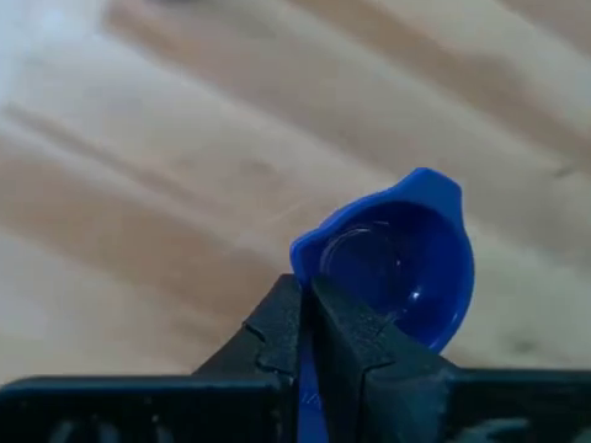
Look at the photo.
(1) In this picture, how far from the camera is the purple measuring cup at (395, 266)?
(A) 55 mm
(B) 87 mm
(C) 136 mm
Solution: C
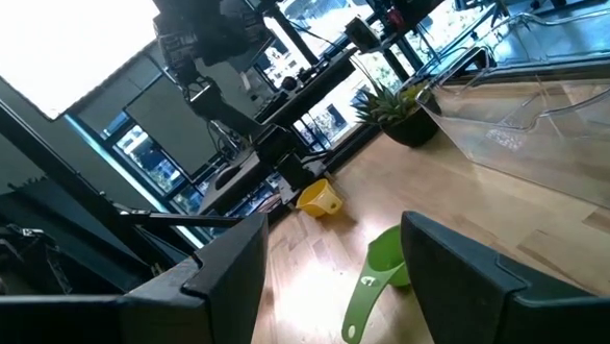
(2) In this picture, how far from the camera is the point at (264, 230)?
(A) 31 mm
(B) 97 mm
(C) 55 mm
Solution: B
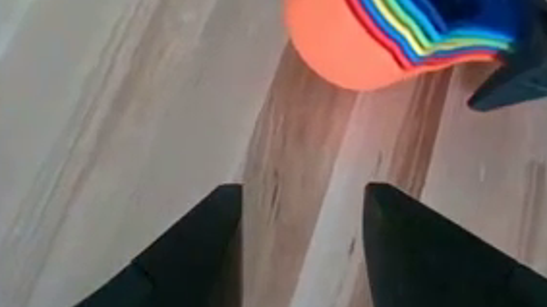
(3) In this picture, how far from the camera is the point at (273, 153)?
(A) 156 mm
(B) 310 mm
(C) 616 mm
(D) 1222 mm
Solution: B
